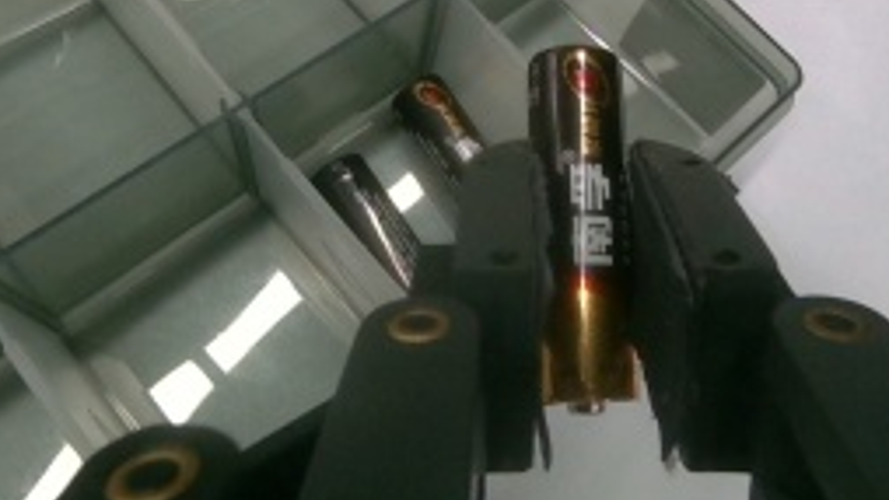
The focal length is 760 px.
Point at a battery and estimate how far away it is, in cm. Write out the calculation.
Pixel: (572, 71)
Edges: (572, 46), (592, 409)
Size in pixels = √((592 - 572)² + (409 - 46)²) = 364 px
Actual size ≈ 4.3 cm
Depth = focal length · actual size / size in pixels = 760 · 4.3 / 364 = 9.0 cm
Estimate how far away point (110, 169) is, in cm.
16.4
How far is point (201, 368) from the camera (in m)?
0.152
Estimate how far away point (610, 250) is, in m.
0.090
